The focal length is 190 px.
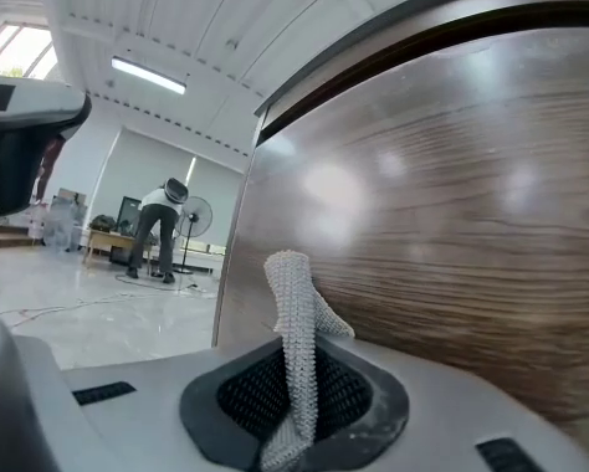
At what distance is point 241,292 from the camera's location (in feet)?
0.602

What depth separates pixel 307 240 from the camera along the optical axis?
129 millimetres

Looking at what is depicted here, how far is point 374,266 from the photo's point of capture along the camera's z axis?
0.089m

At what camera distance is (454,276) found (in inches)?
2.40

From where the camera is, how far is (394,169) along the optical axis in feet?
0.292

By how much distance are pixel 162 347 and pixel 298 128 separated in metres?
1.104

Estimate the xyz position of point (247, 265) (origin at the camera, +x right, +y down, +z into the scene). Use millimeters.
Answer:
(-46, 29, 183)

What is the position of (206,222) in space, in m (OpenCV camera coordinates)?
(-1.690, -0.255, 3.447)

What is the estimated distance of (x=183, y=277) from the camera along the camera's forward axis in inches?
105.17

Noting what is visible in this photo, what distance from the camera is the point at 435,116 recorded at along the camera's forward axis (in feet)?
0.241

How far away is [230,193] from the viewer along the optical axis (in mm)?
4388

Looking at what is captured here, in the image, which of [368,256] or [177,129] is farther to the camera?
[177,129]

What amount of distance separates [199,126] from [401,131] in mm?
4417

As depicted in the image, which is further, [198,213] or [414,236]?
[198,213]

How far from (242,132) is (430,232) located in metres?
4.118

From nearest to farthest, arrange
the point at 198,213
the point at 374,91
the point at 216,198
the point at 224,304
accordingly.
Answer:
1. the point at 374,91
2. the point at 224,304
3. the point at 198,213
4. the point at 216,198

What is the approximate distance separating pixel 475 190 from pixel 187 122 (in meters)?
4.533

